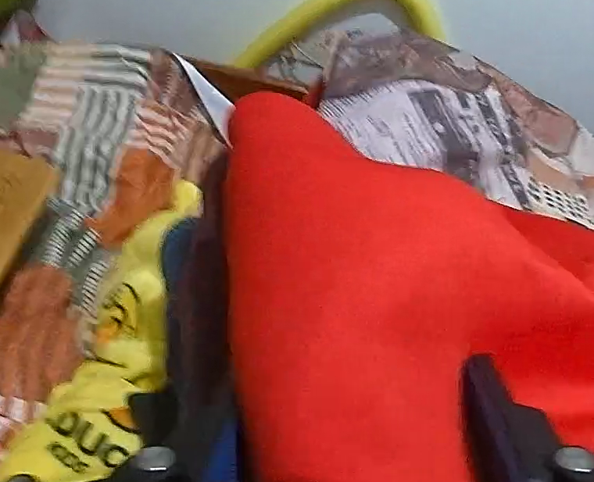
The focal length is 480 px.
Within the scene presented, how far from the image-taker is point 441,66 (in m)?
0.462

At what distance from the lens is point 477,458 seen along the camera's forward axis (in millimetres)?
84

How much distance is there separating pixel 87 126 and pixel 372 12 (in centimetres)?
80.7

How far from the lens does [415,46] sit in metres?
0.469

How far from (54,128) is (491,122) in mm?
535

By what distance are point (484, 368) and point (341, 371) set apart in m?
0.035

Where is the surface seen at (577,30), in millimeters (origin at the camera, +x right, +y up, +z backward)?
(747, 588, -1060)

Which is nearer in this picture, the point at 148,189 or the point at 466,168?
the point at 466,168

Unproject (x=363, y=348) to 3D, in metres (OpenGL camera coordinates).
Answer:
(0.013, -0.022, -0.095)

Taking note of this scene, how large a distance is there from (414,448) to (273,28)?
4.047 feet

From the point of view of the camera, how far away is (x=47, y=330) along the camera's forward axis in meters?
0.402

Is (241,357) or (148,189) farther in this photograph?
(148,189)

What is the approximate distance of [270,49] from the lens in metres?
1.198

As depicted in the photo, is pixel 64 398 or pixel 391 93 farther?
pixel 391 93

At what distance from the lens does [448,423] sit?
9.0cm

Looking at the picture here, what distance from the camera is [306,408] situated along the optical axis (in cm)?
8.6

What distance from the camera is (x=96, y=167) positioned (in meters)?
0.572

